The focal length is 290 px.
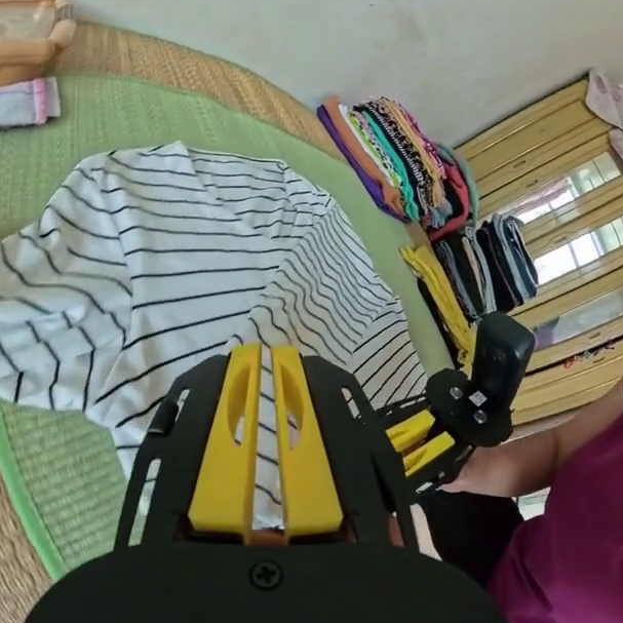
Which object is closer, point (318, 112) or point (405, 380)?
point (405, 380)

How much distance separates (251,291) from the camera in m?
0.352

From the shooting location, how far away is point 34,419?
0.132 m

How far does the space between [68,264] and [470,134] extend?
251.7 cm

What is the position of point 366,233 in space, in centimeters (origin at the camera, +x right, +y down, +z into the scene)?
(15.6, -21.7, 79.7)

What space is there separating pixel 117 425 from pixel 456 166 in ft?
6.199

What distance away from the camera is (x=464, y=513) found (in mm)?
523

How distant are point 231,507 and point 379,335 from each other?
54.4 cm

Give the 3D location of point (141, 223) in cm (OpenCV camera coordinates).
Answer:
(-17.1, -9.7, 26.0)

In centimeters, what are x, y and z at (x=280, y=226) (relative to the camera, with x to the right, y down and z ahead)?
(-4.8, -14.1, 46.8)

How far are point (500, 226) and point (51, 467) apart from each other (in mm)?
1891

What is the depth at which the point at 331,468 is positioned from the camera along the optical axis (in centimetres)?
7.1

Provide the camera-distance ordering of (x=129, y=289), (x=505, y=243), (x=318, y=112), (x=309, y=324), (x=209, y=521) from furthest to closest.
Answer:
(x=505, y=243)
(x=318, y=112)
(x=309, y=324)
(x=129, y=289)
(x=209, y=521)

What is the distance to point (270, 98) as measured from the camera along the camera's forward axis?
779 mm

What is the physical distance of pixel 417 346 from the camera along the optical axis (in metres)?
0.729

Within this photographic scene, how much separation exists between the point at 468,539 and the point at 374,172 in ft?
3.730

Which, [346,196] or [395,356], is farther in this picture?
[346,196]

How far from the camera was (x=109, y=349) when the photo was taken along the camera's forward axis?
7.64 inches

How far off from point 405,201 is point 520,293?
899mm

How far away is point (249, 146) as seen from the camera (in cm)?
53.6

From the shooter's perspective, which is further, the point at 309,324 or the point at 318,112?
the point at 318,112

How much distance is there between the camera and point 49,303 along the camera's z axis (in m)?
0.158

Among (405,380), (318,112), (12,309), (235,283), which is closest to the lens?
(12,309)
